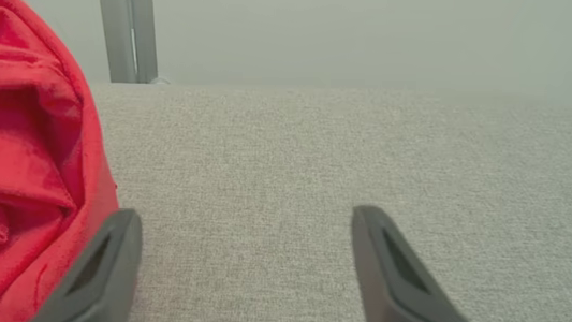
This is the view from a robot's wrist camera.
what depth is the spot at (x=141, y=315) at
Answer in mm. Answer: 228 mm
what depth is the spot at (x=45, y=165) at
Answer in mm. Answer: 187 mm
what depth is the spot at (x=253, y=106) at
Answer in mm. Answer: 431 mm
what depth is the spot at (x=497, y=305) at
Answer in mm. Answer: 258 mm
what depth is the spot at (x=72, y=88) at
Answer in mm. Answer: 193 mm
